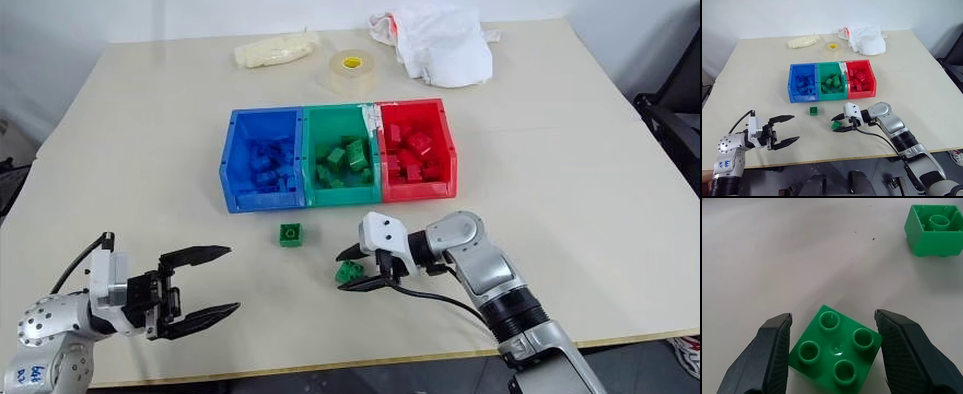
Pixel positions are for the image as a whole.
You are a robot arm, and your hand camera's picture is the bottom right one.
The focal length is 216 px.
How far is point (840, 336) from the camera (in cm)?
9.5
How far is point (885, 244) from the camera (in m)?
0.16
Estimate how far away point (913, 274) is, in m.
0.14
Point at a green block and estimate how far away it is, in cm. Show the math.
Position in the image: (835, 356)
Edges: (799, 337), (867, 374)
Apparent span = √((867 - 799)² + (374 - 337)²) = 77 px
Physical span ≈ 3.2 cm
Distance from the camera = focal length · physical span / apparent span = 216 · 3.2 / 77 = 9.0 cm
